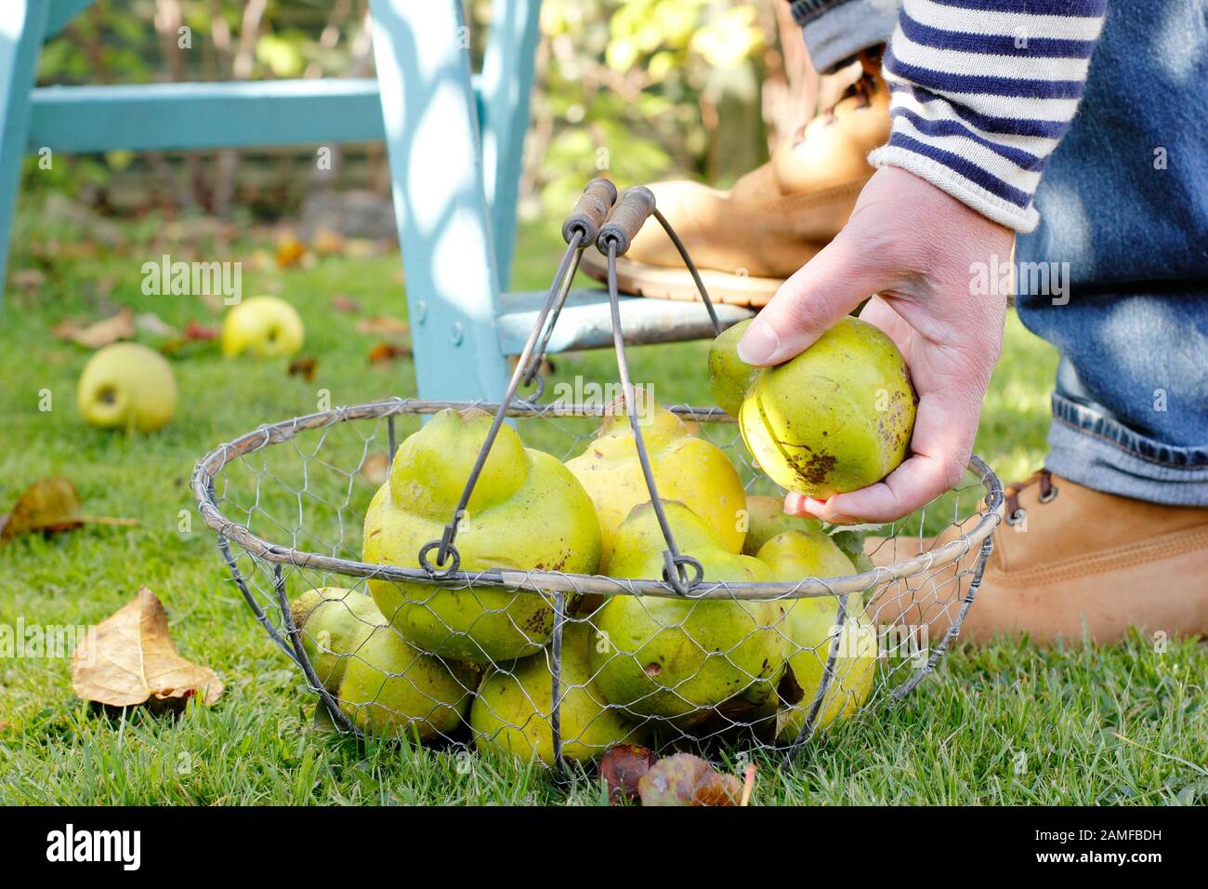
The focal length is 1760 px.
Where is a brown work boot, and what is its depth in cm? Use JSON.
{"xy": [761, 209], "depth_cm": 111.4}
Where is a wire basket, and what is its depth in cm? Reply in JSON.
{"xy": [555, 616], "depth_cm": 69.8}
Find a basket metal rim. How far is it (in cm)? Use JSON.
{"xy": [546, 579], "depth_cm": 67.7}
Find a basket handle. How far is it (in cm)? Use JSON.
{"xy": [526, 364], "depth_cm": 72.0}
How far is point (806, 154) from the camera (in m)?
1.08
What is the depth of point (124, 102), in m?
1.38
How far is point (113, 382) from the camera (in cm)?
129.3
